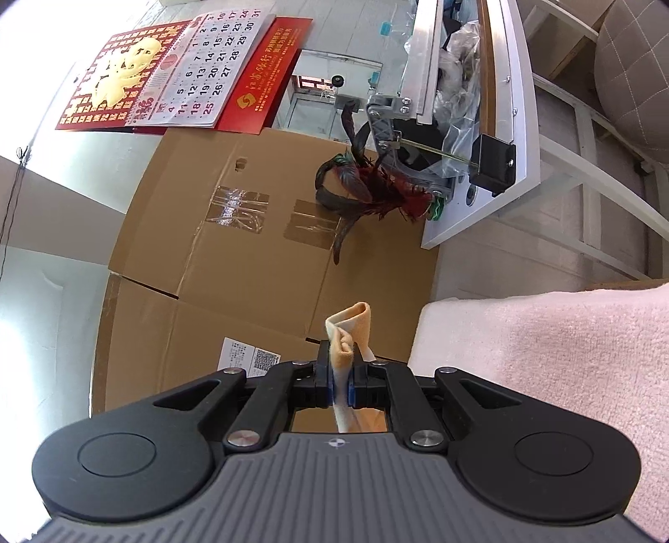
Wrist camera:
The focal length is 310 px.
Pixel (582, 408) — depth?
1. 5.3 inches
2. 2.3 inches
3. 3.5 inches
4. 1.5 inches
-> 3. 3.5 inches
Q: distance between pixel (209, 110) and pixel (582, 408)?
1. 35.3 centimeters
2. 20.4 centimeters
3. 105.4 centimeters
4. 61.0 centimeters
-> 4. 61.0 centimeters
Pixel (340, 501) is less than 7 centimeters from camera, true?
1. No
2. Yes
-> 2. Yes
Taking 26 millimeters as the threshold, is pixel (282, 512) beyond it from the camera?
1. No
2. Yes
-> 2. Yes
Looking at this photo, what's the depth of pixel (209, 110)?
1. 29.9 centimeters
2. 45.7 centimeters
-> 2. 45.7 centimeters
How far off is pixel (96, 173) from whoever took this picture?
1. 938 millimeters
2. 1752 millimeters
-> 1. 938 millimeters
